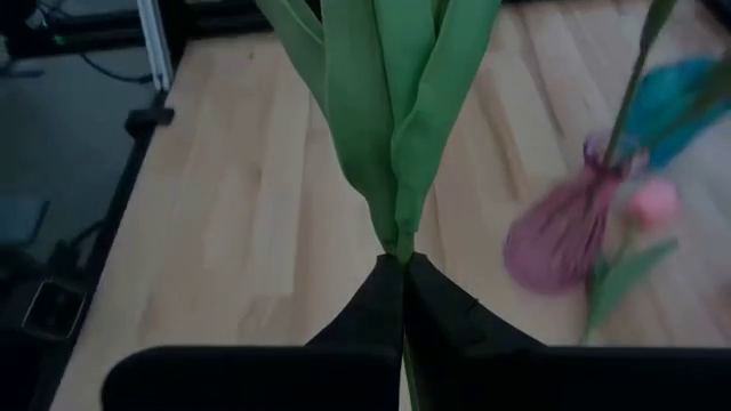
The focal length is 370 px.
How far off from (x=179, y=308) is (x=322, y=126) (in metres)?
0.239

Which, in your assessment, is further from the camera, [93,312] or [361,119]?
[93,312]

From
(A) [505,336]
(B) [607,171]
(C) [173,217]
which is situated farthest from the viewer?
(C) [173,217]

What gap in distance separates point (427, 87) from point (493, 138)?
32.8 cm

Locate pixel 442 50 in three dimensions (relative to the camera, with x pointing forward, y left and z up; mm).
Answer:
(89, -18, 38)

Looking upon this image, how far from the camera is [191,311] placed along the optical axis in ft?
1.075

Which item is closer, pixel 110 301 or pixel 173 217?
pixel 110 301

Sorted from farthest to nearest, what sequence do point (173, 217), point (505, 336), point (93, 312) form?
point (173, 217)
point (93, 312)
point (505, 336)

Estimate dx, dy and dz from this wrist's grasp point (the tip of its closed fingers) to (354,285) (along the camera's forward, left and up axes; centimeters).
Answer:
(21.6, 2.3, -5.0)

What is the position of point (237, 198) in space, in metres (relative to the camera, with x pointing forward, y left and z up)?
(0.387, 0.137, 0.010)

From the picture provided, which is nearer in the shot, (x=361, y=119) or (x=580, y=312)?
(x=361, y=119)

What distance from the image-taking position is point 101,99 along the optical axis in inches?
19.96

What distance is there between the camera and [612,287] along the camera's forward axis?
0.302 m

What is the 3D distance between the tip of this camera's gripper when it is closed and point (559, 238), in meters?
0.201

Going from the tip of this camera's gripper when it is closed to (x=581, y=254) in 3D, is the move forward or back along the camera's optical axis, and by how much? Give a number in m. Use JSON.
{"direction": "forward", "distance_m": 0.164}

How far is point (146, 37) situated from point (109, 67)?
0.362 feet

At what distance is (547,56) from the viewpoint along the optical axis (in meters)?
0.453

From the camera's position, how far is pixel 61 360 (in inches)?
12.40

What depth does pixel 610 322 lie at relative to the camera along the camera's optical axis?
0.949 feet

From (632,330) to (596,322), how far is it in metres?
0.025

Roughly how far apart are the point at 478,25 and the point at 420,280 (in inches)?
2.45

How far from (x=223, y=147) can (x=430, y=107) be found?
0.383 metres

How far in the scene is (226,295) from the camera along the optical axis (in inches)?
13.08

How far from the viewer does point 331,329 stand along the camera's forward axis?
6.3 cm

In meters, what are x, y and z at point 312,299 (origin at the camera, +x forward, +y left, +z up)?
(0.322, 0.049, -0.080)

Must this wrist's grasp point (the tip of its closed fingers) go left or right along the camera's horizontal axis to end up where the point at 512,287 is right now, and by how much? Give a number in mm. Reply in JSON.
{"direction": "right", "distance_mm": 110}

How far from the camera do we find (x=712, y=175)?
0.347 meters
